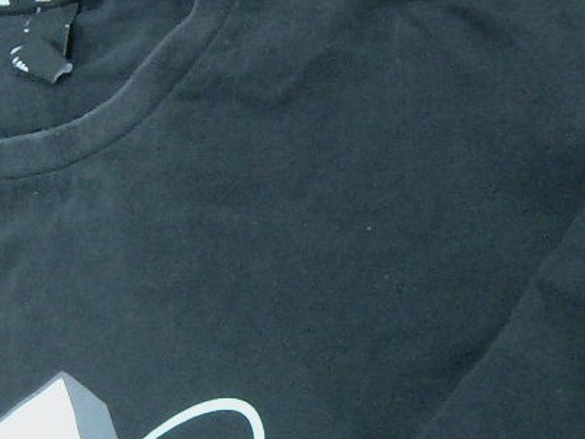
Is the surface at x=492, y=255 nearer the camera than the surface at x=16, y=208, or is it the reverse? Answer in a sentence. The surface at x=492, y=255 is closest.
Which is the more distant of the surface at x=362, y=212 and the surface at x=68, y=134? Answer in a sentence. The surface at x=68, y=134 is farther.
From this vantage point, how far off is the surface at x=192, y=150? Give it in metres. Tell me briefly. Estimated at 0.241 metres.
